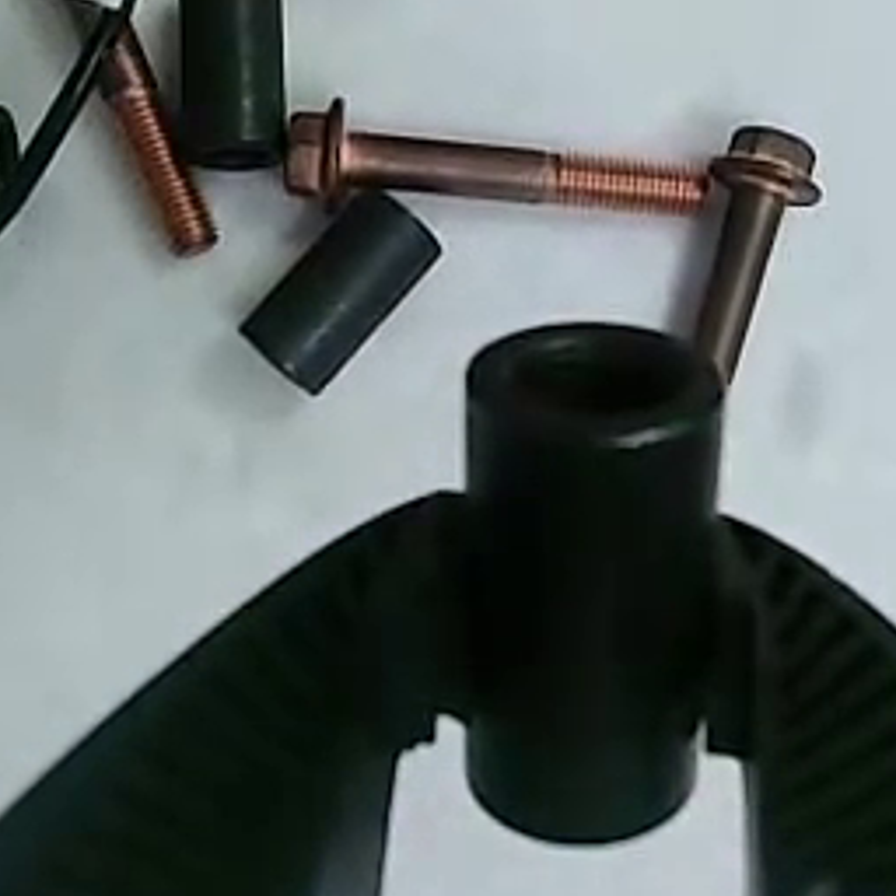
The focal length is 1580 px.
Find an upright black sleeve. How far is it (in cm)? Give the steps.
Location: (589, 579)
Endpoints: (583, 845), (604, 328)
Apparent span = sqrt((604 - 583)**2 + (845 - 328)**2) = 517 px
Actual span ~ 4.2 cm
Depth = focal length * actual span / apparent span = 1580 * 4.2 / 517 = 12.8 cm
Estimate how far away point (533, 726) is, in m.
0.125
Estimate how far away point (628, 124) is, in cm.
28.2
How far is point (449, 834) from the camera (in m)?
0.261
